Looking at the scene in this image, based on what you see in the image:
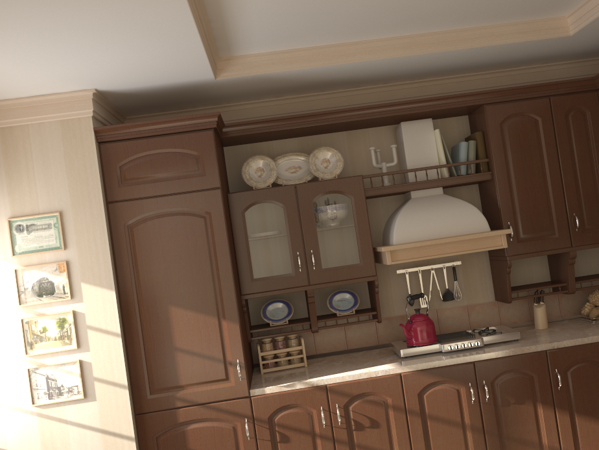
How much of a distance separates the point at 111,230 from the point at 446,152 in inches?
79.1

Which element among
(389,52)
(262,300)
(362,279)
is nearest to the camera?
(389,52)

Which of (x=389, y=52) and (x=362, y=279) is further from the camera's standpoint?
(x=362, y=279)

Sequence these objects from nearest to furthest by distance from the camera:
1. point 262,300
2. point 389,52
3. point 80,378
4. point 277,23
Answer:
point 277,23 < point 80,378 < point 389,52 < point 262,300

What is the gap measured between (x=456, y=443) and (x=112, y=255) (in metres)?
2.09

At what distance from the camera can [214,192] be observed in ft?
10.0

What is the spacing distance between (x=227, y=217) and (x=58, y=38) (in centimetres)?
124

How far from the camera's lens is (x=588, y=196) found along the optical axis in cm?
346

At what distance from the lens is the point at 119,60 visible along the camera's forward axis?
262 centimetres

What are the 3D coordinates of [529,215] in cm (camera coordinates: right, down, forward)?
(139, -5, 344)

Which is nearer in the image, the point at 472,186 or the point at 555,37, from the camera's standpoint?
the point at 555,37

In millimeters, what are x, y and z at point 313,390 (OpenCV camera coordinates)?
(74, 877, 3041)

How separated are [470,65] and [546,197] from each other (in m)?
0.93

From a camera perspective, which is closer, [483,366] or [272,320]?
[483,366]

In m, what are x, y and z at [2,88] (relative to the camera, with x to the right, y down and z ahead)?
(-1.43, -0.65, 2.78)

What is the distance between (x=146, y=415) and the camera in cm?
300

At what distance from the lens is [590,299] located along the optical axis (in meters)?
3.53

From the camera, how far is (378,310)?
3.44 metres

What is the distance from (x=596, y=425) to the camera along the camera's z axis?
3103 millimetres

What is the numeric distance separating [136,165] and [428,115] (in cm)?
178

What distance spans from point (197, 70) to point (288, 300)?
1527 mm

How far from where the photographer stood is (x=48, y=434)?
116 inches

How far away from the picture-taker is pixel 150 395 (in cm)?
301
